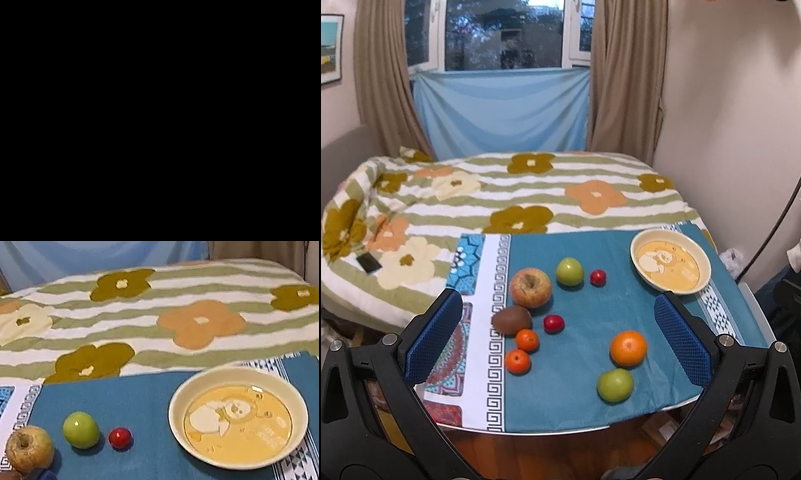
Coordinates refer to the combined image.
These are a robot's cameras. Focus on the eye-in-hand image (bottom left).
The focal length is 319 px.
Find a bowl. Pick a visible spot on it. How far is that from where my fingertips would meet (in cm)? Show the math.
Where the fingertips would meet: pixel (193, 468), depth ≈ 12.9 cm
Bowl: pixel (173, 416), depth ≈ 45.2 cm
Forward = object depth − fingertip depth = 45.2 − 12.9 = 32.3 cm
Right of the fingertips ≈ -2.5 cm
Down from the fingertips ≈ 1.3 cm
Total distance = √(forward² + right² + down²) = √(32.3² + (-2.5)² + 1.3²) = 32.4 cm
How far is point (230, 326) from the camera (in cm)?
101.5
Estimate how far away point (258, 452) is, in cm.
42.3
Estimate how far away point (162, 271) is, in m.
1.312
